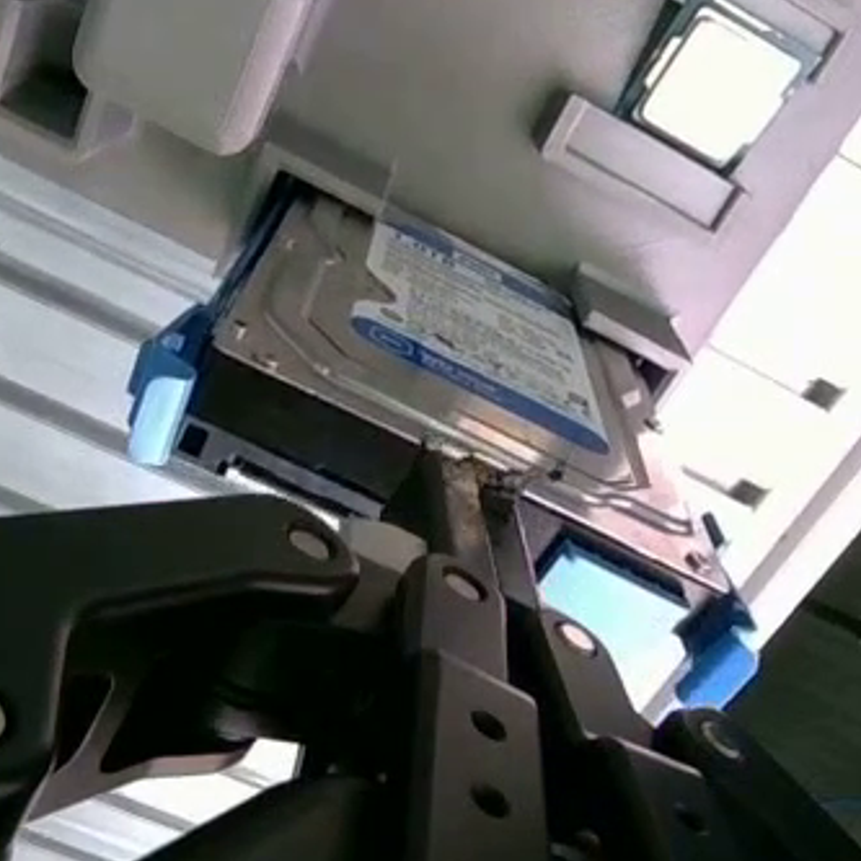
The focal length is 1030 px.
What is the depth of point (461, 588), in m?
0.121
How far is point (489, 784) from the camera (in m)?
0.085
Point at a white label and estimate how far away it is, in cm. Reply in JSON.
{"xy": [474, 321], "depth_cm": 23.3}
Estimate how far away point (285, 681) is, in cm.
10.9
